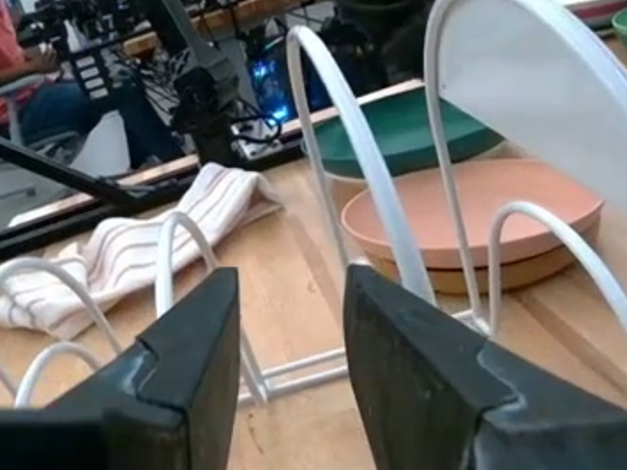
Tell me how far into the scene the white plate near 569,87 sits, measured from the camera. Tell me briefly.
Answer: Depth: 155mm.
I'm wondering how far pixel 449,68 is from the white plate near 569,87. Tell me briefly.
Answer: Around 96mm.
Which is closer: pixel 117,317, pixel 449,68? Answer in a sentence.
Answer: Pixel 449,68 sits closer.
How far off is pixel 0,303 from whoever took this picture? Answer in a sentence.
Answer: The camera is 568mm from pixel 0,303.
camera to pixel 435,175 distance pls
Answer in a sentence.
Answer: It's about 560mm away.
How much farther from the viewer is pixel 249,73 than pixel 435,168? Tell me briefly.
Answer: Roughly 2037mm.
Range to pixel 615,41? Answer in a sentence.
Answer: It's about 856mm away.
Estimate the distance that separates pixel 435,175 and pixel 615,41. Tell me briefly.
Answer: Close to 485mm.
